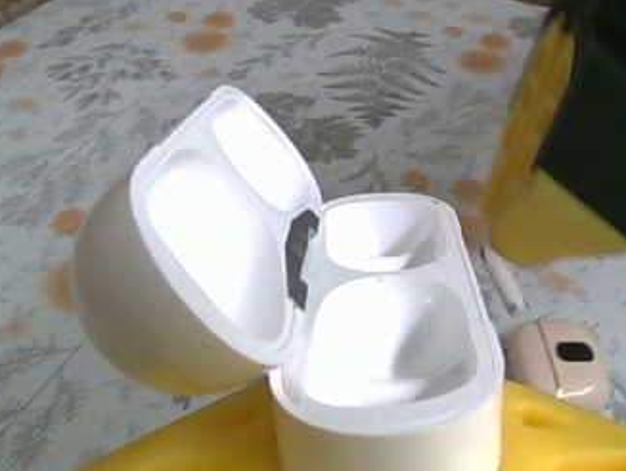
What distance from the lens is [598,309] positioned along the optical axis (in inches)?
16.26

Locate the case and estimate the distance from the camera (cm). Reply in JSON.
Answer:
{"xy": [380, 351], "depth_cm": 7.7}

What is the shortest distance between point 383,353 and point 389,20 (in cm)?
63.5

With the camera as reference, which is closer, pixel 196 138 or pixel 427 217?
pixel 196 138

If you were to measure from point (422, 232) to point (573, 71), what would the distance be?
0.305ft

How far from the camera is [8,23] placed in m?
0.716

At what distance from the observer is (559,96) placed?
0.587 ft

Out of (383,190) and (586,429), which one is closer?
(586,429)

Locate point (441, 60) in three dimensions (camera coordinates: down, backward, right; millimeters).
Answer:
(-149, -617, 109)

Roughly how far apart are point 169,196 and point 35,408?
1.118 ft

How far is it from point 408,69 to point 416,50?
0.033 metres

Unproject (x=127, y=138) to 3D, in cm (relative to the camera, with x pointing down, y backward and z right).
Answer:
(-6.9, -53.7, -13.1)

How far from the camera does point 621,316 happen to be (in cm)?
40.9

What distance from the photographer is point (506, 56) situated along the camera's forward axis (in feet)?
2.043

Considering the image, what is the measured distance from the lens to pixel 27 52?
62.9cm

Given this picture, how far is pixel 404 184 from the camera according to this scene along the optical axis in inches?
19.50

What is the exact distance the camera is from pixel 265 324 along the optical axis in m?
0.069
